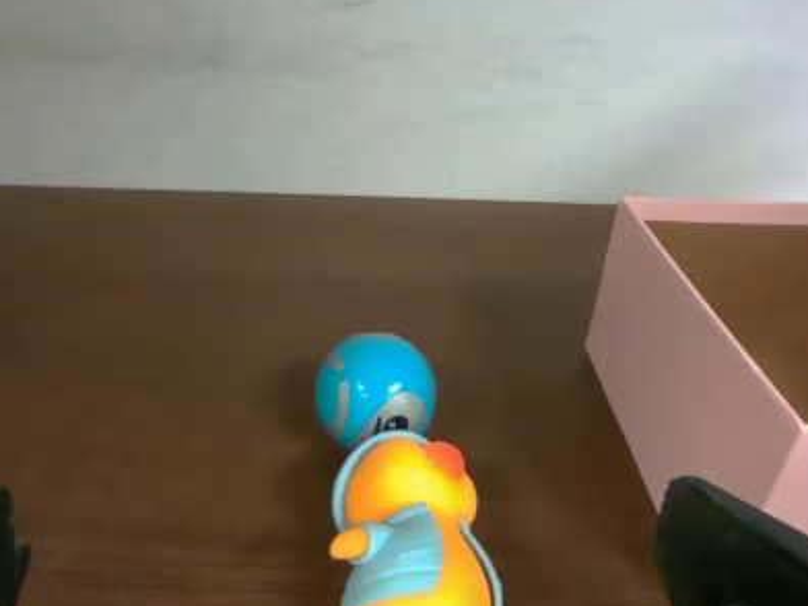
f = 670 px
How much farther forward along the gripper's axis is the duck located at <423, 594> than the fingertips?
A. 4cm
B. 6cm
C. 12cm
D. 8cm
Answer: D. 8cm
Measure the sideways offset of the duck located at <423, 594> from the jaws.
A. right: 3cm
B. left: 3cm
Answer: A. right: 3cm
What forward distance along the tool axis separates the fingertips from the blue ball?
A. 7cm
B. 4cm
C. 11cm
D. 19cm
Answer: D. 19cm
Is the blue ball positioned to the left or right of the gripper in this frame?
A. left
B. right
Answer: B. right
